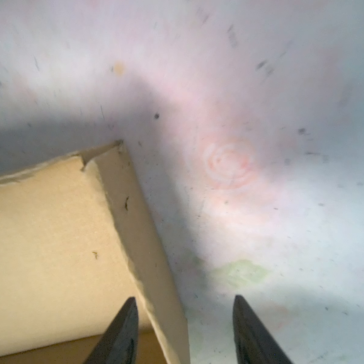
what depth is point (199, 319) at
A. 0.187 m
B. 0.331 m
A

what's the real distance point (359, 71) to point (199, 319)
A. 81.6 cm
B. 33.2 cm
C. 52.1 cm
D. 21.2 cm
D

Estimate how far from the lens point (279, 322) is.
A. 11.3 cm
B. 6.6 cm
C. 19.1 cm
C

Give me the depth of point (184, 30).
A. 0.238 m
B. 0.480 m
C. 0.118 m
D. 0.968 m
C

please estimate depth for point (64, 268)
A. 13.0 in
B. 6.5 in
B

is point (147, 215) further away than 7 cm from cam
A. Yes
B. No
A

